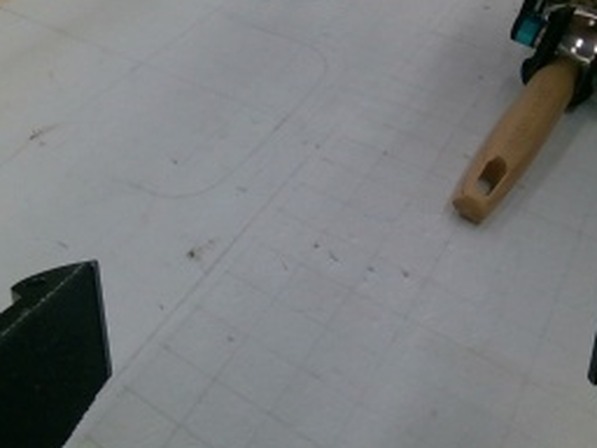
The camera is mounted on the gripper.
### Give me the range from the camera to the handle. I need it in centimetres.
about 23.8 cm

### Looking at the handle, how wide is it? I need it in centimetres.
about 2.2 cm

